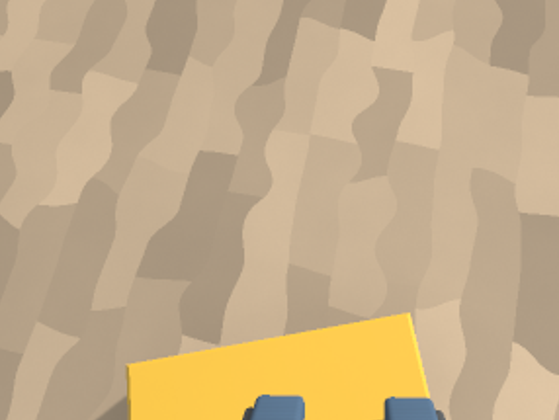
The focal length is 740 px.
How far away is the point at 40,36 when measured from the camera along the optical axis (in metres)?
0.271

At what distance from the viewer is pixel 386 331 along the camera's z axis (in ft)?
0.648

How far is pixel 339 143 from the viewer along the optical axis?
246 mm

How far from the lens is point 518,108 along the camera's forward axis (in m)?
0.247

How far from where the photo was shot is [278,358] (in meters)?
0.197

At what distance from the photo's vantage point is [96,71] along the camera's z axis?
0.263 metres

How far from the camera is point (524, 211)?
0.761 feet

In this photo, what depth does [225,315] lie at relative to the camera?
226 mm
